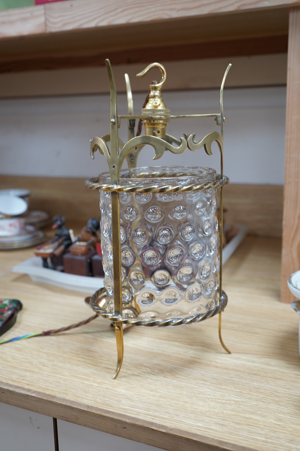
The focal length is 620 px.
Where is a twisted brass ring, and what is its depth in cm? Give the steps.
Pixel: (155, 187)
Endpoints: (85, 186), (228, 182)
Size in pixels = sqrt((228 - 85)^2 + (186 - 182)^2) = 143 px
Physical size ≈ 15.2 cm
Depth = focal length * physical size / size in pixels = 620 * 15.2 / 143 = 65.9 cm
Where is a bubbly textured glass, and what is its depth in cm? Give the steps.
Pixel: (164, 245)
Endpoints: (161, 168), (165, 318)
Size in pixels = sqrt((165 - 161)^2 + (318 - 168)^2) = 150 px
Physical size ≈ 17.2 cm
Depth = focal length * physical size / size in pixels = 620 * 17.2 / 150 = 71.1 cm
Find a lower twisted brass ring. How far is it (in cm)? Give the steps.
Pixel: (149, 320)
Endpoints: (93, 310), (222, 311)
Size in pixels = sqrt((222 - 93)^2 + (311 - 310)^2) = 129 px
Physical size ≈ 14.3 cm
Depth = focal length * physical size / size in pixels = 620 * 14.3 / 129 = 68.7 cm
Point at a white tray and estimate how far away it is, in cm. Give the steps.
Pixel: (97, 283)
Endpoints: (14, 270), (241, 241)
Size in pixels = sqrt((241 - 14)^2 + (270 - 241)^2) = 229 px
Physical size ≈ 37.2 cm
Depth = focal length * physical size / size in pixels = 620 * 37.2 / 229 = 100.7 cm
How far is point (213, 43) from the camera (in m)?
1.204
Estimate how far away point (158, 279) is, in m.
0.699
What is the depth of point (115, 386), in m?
0.690
